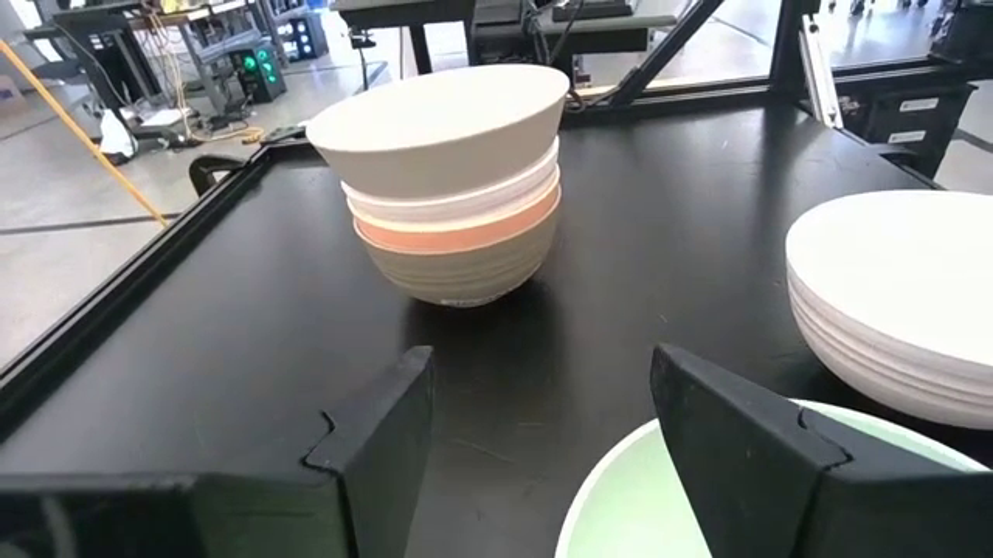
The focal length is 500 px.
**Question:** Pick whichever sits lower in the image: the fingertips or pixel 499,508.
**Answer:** Pixel 499,508.

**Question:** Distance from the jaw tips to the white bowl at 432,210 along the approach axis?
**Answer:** Roughly 19 cm.

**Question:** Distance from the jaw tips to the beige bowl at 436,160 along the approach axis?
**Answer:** Roughly 18 cm.

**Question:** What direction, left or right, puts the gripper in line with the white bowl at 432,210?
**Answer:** Left.

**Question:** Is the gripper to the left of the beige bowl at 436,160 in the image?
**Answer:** Nope.

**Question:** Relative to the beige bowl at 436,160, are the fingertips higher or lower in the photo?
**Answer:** Lower.

